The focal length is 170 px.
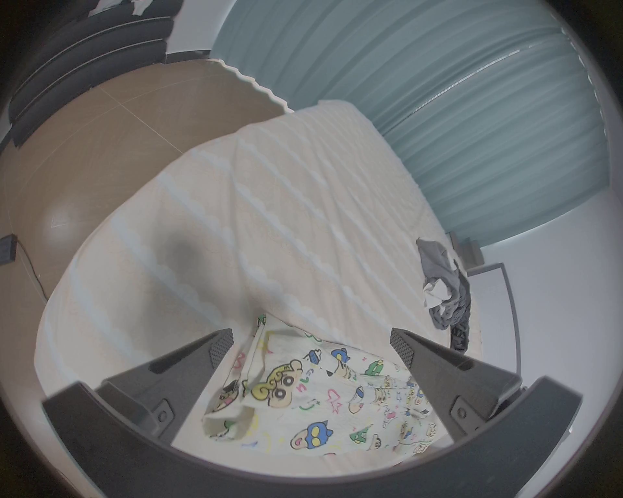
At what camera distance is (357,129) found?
0.648m

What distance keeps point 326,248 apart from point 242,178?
0.565 ft

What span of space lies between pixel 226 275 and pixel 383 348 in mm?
311

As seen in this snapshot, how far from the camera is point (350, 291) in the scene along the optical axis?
283mm

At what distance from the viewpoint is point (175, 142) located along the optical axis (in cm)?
54.7

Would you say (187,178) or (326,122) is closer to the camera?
(187,178)

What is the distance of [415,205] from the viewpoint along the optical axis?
30.42 inches

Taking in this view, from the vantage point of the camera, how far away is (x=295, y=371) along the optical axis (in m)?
0.128

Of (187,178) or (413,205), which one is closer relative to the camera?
(187,178)

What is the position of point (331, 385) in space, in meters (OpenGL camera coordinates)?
(0.022, -0.154, -0.157)

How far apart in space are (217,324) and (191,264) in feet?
0.223

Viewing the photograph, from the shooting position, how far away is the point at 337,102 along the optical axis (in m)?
0.682

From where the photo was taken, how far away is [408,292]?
41.9 cm

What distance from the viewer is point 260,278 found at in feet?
0.648

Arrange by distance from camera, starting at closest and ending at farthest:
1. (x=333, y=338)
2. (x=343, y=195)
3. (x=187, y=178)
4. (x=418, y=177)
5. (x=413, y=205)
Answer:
(x=187, y=178), (x=333, y=338), (x=343, y=195), (x=413, y=205), (x=418, y=177)

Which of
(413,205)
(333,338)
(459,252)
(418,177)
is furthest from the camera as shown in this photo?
(459,252)

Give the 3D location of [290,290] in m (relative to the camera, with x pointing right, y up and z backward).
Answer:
(-0.028, -0.054, -0.217)

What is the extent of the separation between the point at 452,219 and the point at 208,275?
6.563 feet

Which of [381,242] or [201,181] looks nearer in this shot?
[201,181]

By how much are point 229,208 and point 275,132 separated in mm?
228

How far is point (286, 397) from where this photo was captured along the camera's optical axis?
0.113 meters

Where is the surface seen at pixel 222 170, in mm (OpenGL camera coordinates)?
(-127, 113, -210)

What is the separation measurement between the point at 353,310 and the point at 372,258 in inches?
5.23
